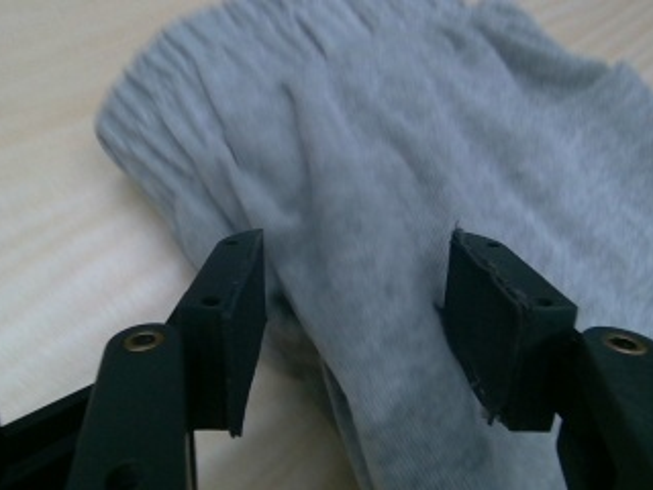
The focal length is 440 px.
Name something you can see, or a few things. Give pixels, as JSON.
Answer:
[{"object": "shorts", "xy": [460, 154]}]

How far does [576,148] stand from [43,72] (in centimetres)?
22.4

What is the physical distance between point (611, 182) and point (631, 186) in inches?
0.41

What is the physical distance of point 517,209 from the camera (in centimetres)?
17.0

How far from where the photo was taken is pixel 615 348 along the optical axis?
0.224 feet

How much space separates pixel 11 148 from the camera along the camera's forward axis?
157 mm

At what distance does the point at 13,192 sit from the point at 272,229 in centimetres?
9.3

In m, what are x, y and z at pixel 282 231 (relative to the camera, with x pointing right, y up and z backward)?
(-0.013, 0.004, -0.130)

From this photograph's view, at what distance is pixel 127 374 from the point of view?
6.2 centimetres

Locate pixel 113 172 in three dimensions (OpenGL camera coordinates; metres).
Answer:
(-0.077, 0.026, -0.158)

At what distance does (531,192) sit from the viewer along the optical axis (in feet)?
0.576

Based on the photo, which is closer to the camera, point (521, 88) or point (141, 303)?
point (141, 303)

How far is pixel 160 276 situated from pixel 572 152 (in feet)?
0.566

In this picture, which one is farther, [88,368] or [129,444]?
[88,368]

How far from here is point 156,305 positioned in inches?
5.39

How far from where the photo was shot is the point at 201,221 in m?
0.131

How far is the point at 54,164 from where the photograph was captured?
0.156 metres
